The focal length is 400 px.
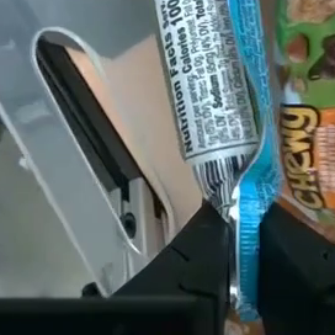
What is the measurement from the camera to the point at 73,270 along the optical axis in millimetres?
1338

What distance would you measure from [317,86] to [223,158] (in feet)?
0.130

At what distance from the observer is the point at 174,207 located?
170mm

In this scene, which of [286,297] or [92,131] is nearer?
[286,297]

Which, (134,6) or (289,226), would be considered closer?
(289,226)

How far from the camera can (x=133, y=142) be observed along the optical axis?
165 millimetres

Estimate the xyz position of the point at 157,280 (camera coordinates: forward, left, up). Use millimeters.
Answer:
(64, 1, -18)

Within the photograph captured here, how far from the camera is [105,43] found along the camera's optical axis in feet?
0.503

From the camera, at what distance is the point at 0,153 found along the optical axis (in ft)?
4.126

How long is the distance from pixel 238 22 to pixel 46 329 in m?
0.074

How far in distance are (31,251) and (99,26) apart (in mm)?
1334

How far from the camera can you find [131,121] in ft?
0.531

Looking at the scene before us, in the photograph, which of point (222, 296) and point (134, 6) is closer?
point (222, 296)

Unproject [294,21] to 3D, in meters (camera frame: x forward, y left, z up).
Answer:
(0.102, -0.034, 0.039)

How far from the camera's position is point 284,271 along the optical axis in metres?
0.074

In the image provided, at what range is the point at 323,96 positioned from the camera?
0.106m
